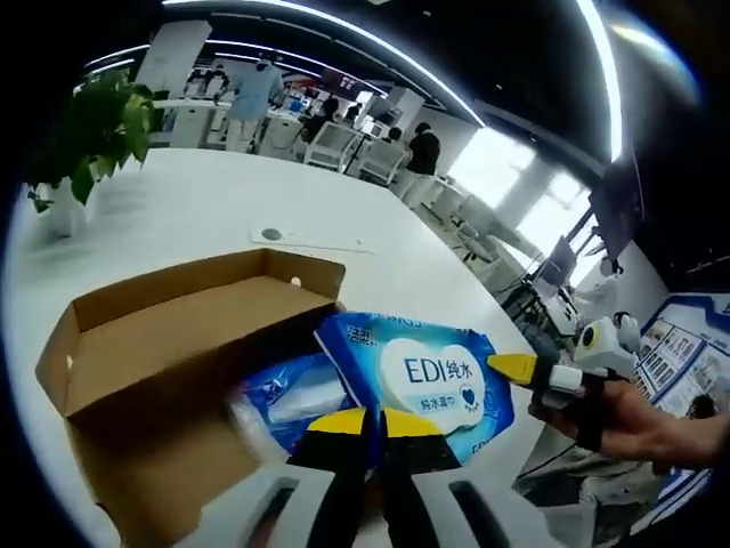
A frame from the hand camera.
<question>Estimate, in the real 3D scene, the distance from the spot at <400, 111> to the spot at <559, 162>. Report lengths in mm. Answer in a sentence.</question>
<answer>The direct distance between the spot at <400, 111> and the spot at <559, 162> works out to 2909 mm.</answer>
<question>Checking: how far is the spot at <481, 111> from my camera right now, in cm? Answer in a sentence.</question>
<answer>The distance from the camera to the spot at <481, 111> is 337.5 cm.</answer>
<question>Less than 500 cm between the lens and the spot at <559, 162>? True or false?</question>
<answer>True</answer>
